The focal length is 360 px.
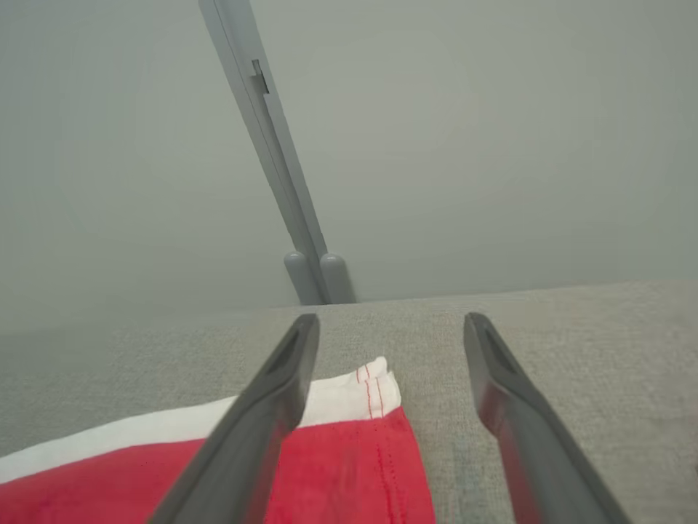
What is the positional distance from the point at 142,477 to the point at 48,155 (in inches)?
23.91

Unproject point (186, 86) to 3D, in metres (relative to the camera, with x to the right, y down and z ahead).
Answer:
(-0.202, -0.219, 0.484)

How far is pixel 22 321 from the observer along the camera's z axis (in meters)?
0.840

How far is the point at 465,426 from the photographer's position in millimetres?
156

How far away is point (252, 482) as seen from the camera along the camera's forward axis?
0.060m

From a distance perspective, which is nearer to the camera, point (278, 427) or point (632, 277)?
point (278, 427)

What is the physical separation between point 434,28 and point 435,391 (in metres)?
0.378

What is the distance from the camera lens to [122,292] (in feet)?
2.407

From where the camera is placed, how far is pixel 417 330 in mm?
223

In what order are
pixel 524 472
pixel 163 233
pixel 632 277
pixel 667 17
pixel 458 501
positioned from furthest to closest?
pixel 163 233 → pixel 632 277 → pixel 667 17 → pixel 458 501 → pixel 524 472

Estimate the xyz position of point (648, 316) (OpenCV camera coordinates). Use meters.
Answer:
(0.177, 0.031, 0.192)

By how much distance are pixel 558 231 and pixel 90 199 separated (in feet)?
2.360

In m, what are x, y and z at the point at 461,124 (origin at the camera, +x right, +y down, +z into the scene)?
(0.135, -0.165, 0.434)

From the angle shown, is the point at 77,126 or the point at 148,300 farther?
the point at 148,300

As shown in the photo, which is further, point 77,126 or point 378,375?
point 77,126

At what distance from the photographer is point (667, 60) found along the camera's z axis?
1.156 feet

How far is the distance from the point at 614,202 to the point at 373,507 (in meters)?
0.500

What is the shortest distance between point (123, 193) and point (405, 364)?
1.882 feet

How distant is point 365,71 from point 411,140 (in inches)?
3.69

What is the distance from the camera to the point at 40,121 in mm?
546

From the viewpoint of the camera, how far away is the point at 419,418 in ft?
0.543

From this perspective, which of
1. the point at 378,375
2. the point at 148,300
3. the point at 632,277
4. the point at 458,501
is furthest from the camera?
the point at 148,300

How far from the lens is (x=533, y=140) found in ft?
1.400
